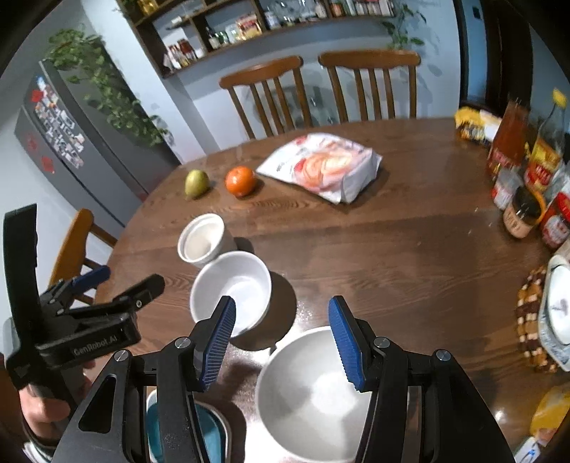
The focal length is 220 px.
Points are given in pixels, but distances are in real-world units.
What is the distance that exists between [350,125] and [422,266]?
0.40m

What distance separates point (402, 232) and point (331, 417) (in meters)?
0.26

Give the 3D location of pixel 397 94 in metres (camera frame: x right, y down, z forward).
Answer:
(0.697, -0.904, 0.973)

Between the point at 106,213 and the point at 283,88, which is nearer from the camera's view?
the point at 283,88

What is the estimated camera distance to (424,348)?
195 millimetres

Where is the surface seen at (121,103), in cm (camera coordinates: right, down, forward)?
(-94.7, -82.1, 82.2)

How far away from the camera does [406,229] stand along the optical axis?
28.6 centimetres

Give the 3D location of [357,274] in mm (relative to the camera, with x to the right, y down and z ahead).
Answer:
(97, 41, 275)

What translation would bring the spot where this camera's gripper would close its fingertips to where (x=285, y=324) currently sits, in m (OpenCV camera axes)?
(0.002, 0.067, 0.138)

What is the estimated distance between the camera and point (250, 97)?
3.622 ft

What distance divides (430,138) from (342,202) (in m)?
0.30

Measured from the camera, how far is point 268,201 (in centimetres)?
40.2

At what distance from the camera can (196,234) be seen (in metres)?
0.34

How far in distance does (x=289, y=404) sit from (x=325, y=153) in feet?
1.22

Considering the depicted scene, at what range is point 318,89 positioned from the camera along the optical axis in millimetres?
1058

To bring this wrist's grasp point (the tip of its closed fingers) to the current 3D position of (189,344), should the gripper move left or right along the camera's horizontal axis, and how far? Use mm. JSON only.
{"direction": "left", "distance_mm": 39}

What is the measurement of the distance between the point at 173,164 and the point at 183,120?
371 millimetres

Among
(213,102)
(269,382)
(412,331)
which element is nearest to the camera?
(269,382)

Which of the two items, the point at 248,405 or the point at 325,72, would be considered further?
the point at 325,72

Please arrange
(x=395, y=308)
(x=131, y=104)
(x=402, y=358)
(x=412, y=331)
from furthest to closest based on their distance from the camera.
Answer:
(x=131, y=104)
(x=395, y=308)
(x=412, y=331)
(x=402, y=358)

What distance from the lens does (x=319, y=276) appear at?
0.953 feet

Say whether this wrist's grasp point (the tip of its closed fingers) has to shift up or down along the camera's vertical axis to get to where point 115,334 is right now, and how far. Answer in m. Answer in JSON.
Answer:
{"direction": "down", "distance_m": 0.019}

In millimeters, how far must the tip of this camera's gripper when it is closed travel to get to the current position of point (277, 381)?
124

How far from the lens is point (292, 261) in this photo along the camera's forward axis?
0.32 meters

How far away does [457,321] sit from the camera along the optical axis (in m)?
0.19
